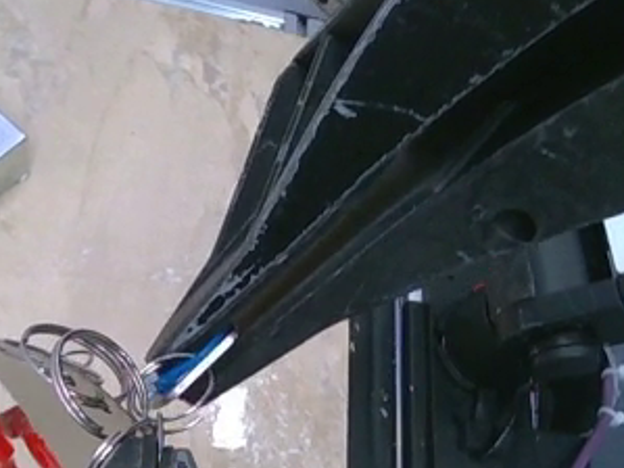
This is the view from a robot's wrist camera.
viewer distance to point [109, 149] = 54 centimeters
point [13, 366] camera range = 16 centimeters
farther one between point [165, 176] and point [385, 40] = Point [165, 176]
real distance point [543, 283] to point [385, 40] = 32 centimeters
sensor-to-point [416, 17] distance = 13 centimeters
